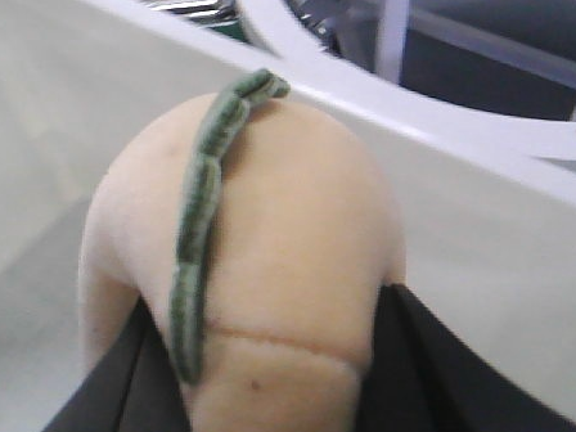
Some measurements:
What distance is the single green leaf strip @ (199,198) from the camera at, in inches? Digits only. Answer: 3.4
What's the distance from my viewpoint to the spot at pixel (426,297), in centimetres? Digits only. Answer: 27.4
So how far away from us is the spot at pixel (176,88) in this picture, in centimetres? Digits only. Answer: 28.0
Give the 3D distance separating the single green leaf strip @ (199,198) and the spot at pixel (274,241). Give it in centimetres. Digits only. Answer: 1.2
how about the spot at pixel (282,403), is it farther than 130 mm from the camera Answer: No.
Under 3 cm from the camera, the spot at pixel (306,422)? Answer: No.
